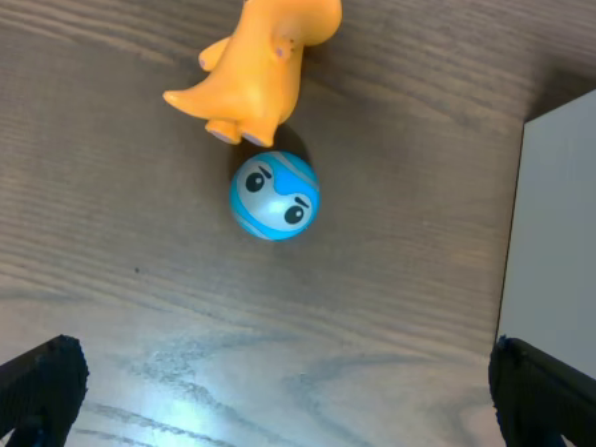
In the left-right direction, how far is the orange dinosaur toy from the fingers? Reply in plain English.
Roughly 0.024m to the left.
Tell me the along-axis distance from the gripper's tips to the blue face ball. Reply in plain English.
Approximately 0.165m.
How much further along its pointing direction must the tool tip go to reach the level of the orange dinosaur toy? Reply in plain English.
0.200m along the approach axis.
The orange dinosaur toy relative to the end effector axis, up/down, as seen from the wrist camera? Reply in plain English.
About 0.015m up.
